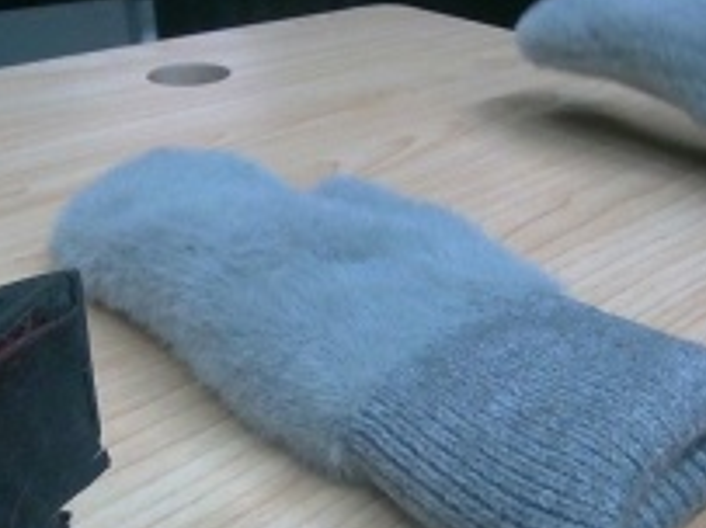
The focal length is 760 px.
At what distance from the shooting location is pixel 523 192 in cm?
31.8

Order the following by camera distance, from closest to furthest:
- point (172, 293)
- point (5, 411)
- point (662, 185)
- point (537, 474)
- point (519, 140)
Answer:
point (5, 411) < point (537, 474) < point (172, 293) < point (662, 185) < point (519, 140)

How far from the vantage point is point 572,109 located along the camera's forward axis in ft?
1.37

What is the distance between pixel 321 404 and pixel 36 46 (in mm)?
1200

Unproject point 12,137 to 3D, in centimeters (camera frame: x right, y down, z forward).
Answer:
(-16.5, -6.2, 37.3)

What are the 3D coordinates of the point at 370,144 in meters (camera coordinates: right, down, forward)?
(0.009, -0.058, 0.365)

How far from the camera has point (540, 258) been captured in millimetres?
269

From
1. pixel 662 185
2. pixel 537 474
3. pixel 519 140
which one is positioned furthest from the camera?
pixel 519 140

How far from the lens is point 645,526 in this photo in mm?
148

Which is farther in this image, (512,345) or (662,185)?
(662,185)

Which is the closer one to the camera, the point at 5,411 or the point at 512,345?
the point at 5,411

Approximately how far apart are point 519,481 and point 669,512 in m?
0.04

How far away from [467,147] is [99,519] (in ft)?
0.83

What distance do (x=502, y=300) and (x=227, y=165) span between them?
0.12 metres

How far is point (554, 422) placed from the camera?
0.15 m

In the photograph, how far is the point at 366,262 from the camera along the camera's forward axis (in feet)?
0.71

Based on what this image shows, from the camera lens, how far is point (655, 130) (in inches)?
15.27

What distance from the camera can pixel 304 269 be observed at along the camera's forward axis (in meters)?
0.21

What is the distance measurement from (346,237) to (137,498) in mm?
93

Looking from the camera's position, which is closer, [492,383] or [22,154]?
[492,383]

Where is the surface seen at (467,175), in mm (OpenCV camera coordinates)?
(52, -39, 335)

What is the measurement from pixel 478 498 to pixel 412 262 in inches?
3.46

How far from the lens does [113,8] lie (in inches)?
49.28
